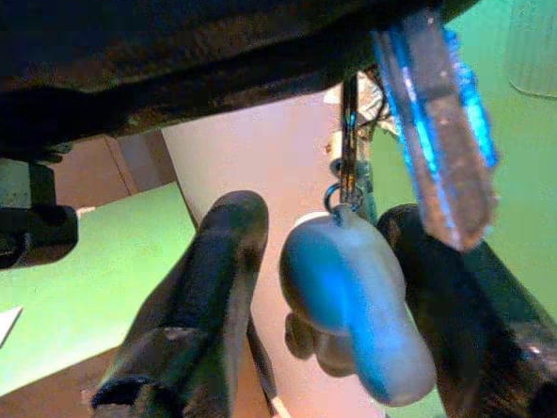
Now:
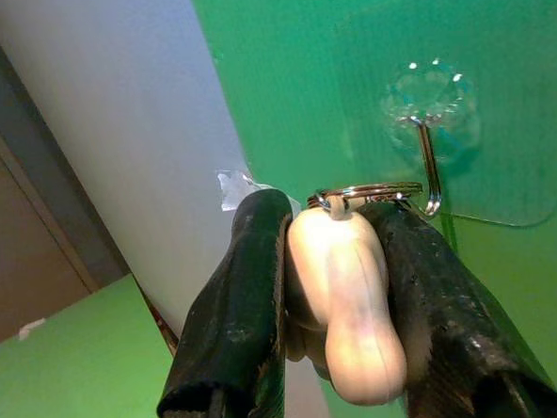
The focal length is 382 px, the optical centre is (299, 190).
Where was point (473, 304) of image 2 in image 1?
on the gripper
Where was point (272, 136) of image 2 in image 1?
hidden
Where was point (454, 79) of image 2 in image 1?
out of view
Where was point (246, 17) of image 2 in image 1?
out of view
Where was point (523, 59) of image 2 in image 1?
out of view
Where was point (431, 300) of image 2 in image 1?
on the gripper
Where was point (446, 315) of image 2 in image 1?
on the gripper
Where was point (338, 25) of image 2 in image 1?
out of view
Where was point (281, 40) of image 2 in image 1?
out of view
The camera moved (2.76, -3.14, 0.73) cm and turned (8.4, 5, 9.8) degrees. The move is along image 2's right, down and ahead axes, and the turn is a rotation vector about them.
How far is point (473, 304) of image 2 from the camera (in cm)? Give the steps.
Match in image 1: it moves with the camera, so can't triangulate
Depth ≈ 6.2 cm
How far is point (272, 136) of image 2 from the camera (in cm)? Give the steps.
Match in image 1: hidden, so can't triangulate
Depth ≈ 15.4 cm
